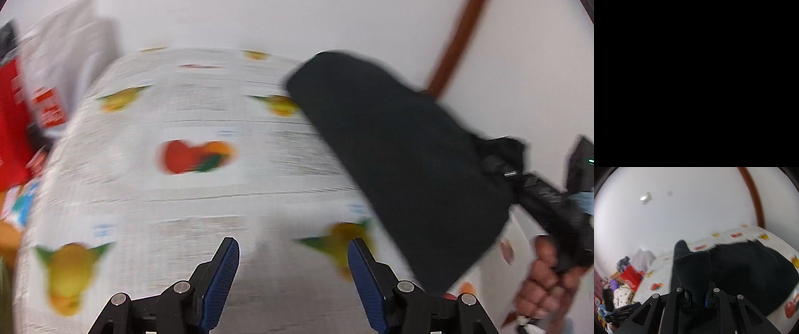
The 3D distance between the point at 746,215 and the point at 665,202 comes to 61.2 centimeters.
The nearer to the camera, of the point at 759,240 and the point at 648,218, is the point at 759,240.
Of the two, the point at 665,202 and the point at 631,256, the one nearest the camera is the point at 665,202.
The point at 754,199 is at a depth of 37.5 centimeters.
